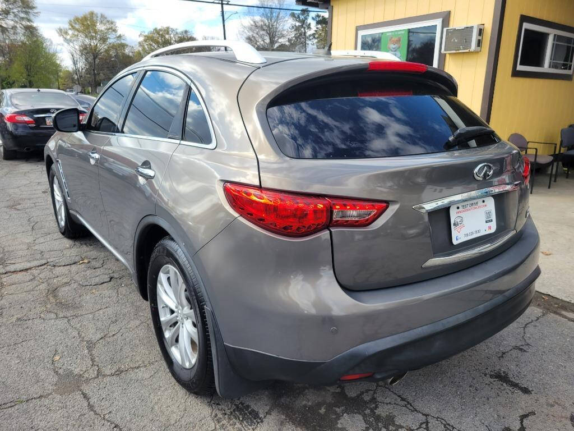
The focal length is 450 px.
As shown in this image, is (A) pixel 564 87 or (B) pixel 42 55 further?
(B) pixel 42 55

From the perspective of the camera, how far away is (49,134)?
377 inches

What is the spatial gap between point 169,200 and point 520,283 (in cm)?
174

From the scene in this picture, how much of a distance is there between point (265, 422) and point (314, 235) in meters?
1.07

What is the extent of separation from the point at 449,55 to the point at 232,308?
6.67 meters

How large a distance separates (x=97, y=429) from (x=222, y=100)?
5.47 ft

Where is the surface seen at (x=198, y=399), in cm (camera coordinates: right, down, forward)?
(-46, 96, 232)

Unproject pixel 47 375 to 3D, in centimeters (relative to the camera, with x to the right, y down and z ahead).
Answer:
(-135, 90, 253)

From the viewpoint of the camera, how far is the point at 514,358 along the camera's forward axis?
2680 millimetres

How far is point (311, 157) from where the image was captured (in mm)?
1789

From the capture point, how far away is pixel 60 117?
3.71 meters

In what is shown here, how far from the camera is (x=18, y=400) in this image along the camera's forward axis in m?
2.32

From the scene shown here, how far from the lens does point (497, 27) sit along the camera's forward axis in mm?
6414

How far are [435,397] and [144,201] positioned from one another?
6.11 ft

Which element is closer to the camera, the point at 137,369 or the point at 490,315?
the point at 490,315

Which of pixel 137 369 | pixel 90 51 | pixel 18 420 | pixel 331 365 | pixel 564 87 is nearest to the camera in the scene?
pixel 331 365

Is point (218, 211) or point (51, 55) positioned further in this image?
point (51, 55)

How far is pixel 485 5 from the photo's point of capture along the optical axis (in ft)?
21.4

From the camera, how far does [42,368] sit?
8.49 ft

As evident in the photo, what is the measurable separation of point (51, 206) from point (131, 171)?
4212mm

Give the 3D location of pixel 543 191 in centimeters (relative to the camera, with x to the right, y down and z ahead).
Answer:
(403, -38, 704)

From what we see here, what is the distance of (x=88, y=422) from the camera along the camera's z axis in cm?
218

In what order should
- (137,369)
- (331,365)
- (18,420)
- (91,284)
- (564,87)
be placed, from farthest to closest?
(564,87) → (91,284) → (137,369) → (18,420) → (331,365)
